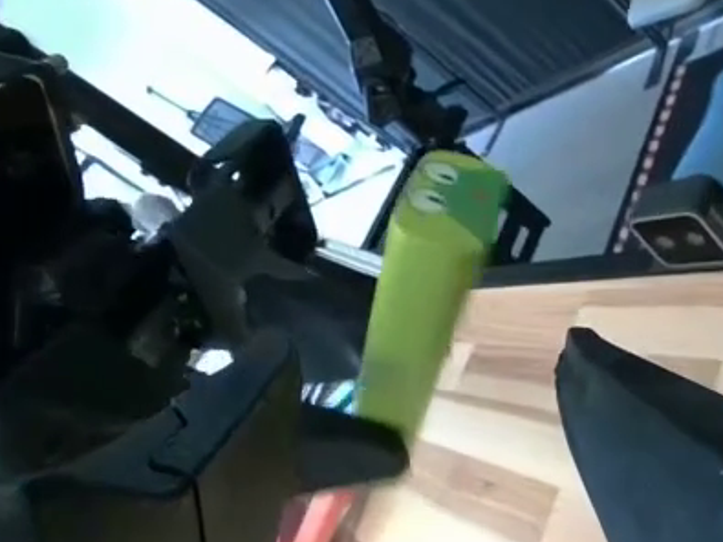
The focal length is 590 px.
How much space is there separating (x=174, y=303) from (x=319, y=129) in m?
3.34

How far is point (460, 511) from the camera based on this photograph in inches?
15.55

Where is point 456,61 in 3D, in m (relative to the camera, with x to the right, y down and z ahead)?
(0.411, -0.905, 2.526)

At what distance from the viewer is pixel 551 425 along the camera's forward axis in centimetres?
37.0

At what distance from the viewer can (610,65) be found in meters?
2.21

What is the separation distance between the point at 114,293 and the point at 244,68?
3424mm

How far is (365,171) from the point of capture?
349.1cm

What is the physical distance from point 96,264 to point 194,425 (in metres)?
0.11

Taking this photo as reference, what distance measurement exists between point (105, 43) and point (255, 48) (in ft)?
2.79

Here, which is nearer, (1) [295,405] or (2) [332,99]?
(1) [295,405]

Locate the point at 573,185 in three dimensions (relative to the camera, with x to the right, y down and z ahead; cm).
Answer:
(72.0, -28.9, 198.7)

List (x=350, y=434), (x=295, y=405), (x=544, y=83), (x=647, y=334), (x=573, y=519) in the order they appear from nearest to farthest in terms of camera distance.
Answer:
(x=295, y=405), (x=350, y=434), (x=573, y=519), (x=647, y=334), (x=544, y=83)

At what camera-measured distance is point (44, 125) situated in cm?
15.2

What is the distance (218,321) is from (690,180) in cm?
26.1

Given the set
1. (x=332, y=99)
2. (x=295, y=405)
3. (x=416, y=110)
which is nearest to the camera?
(x=295, y=405)

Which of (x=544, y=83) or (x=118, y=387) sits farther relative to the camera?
(x=544, y=83)

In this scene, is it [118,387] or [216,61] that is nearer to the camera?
[118,387]

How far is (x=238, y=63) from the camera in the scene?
331.2 centimetres

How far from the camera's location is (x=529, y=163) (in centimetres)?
231.9

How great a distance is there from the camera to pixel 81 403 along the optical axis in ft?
0.41

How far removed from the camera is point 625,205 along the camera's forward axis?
1.72 m

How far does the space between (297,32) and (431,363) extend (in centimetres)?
303.4

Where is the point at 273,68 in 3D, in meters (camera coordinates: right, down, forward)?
(-0.495, -1.142, 3.323)
